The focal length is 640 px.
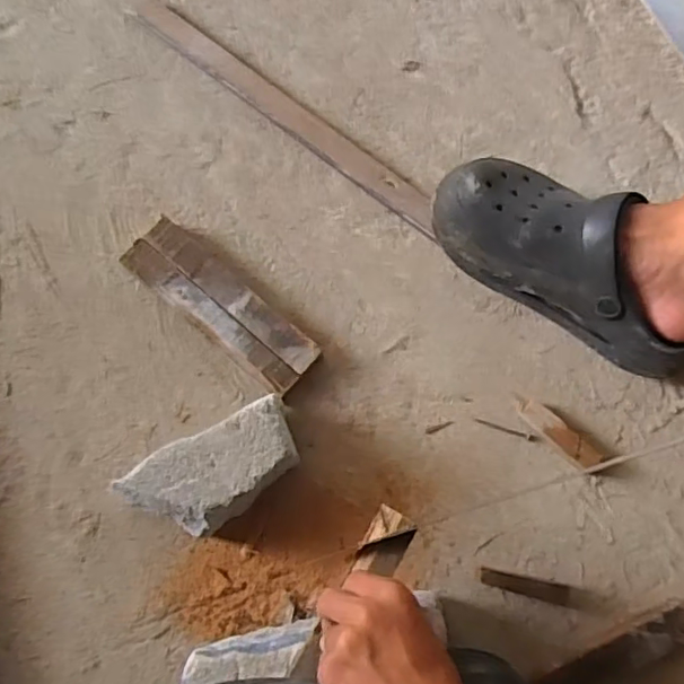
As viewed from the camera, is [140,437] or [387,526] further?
[140,437]

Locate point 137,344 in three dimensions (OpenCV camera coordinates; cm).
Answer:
(-19.5, 0.3, 60.7)

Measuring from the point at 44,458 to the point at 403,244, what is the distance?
0.39 m

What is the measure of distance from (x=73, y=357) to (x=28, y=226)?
0.14 meters

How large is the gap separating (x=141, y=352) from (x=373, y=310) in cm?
22.4

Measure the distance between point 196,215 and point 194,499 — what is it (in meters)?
0.29

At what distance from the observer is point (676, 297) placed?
1.723 ft

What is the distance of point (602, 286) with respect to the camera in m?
0.53

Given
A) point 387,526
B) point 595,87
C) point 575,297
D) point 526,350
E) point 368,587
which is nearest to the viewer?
point 368,587

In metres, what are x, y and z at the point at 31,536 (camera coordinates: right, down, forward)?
(-0.278, 0.174, 0.569)

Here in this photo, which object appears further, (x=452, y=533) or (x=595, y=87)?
(x=595, y=87)

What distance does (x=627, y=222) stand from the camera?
52.5 centimetres

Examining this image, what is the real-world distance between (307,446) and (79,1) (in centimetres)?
53.8

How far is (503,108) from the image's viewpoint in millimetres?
669

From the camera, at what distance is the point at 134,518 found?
0.57 m

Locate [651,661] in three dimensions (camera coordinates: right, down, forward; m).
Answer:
(0.263, 0.272, 0.541)

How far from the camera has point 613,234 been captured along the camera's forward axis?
524mm

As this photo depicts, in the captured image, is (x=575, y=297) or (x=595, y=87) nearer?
(x=575, y=297)

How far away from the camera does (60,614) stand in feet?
1.83

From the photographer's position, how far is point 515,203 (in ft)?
1.80

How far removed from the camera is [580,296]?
54.8cm

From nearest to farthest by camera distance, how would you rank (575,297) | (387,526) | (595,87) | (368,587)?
(368,587) → (387,526) → (575,297) → (595,87)

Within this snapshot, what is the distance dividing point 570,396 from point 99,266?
46.9cm
